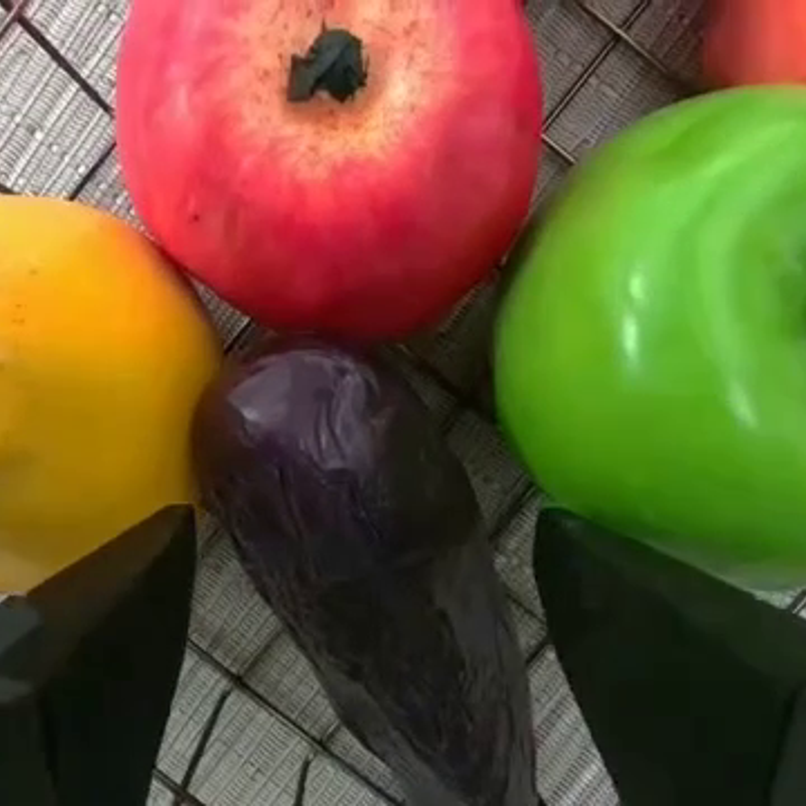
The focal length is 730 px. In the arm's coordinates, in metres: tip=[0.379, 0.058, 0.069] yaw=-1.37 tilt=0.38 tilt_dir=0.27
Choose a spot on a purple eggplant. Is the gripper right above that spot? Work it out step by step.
Purple eggplant: pixel (361, 538)
Spot straight below the gripper: (368, 536)
Error right in the image ≈ -0.002 m
Error up in the image ≈ 0.000 m
Image right, in the arm's axes = (cos(yaw), sin(yaw)) = (cos(-1.37), sin(-1.37)) = (0.199, -0.980)
Image up, in the arm's axes = (-sin(yaw), cos(yaw)) = (0.980, 0.199)
Move = error right × image right + error up × image up = -0.002 × (0.199, -0.980) + 0.000 × (0.980, 0.199) = (0.000, 0.002) m
Goal = tip + move = (0.379, 0.058) + (0.000, 0.002) = (0.379, 0.060) m
Distance to move = √(0.000² + 0.002²) = 0.002 m
Lined up (within 0.02 m)? 0.002 < 0.02, so yes
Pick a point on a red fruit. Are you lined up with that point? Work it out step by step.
Red fruit: pixel (330, 146)
Spot straight below the gripper: (368, 536)
Error right in the image ≈ -0.006 m
Error up in the image ≈ 0.054 m
Image right, in the arm's axes = (cos(yaw), sin(yaw)) = (cos(-1.37), sin(-1.37)) = (0.199, -0.980)
Image up, in the arm's axes = (-sin(yaw), cos(yaw)) = (0.980, 0.199)
Move = error right × image right + error up × image up = -0.006 × (0.199, -0.980) + 0.054 × (0.980, 0.199) = (0.052, 0.017) m
Goal = tip + move = (0.379, 0.058) + (0.052, 0.017) = (0.431, 0.075) m
Distance to move = √(0.052² + 0.017²) = 0.055 m
Lined up (within 0.02 m)? 0.055 ≥ 0.02, so no
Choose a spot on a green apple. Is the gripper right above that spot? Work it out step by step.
Green apple: pixel (744, 314)
Spot straight below the gripper: (368, 536)
Error right in the image ≈ 0.045 m
Error up in the image ≈ 0.030 m
Image right, in the arm's axes = (cos(yaw), sin(yaw)) = (cos(-1.37), sin(-1.37)) = (0.199, -0.980)
Image up, in the arm's axes = (-sin(yaw), cos(yaw)) = (0.980, 0.199)
Move = error right × image right + error up × image up = 0.045 × (0.199, -0.980) + 0.030 × (0.980, 0.199) = (0.038, -0.038) m
Goal = tip + move = (0.379, 0.058) + (0.038, -0.038) = (0.417, 0.020) m
Distance to move = √(0.038² + (-0.038)²) = 0.054 m
Lined up (within 0.02 m)? 0.054 ≥ 0.02, so no
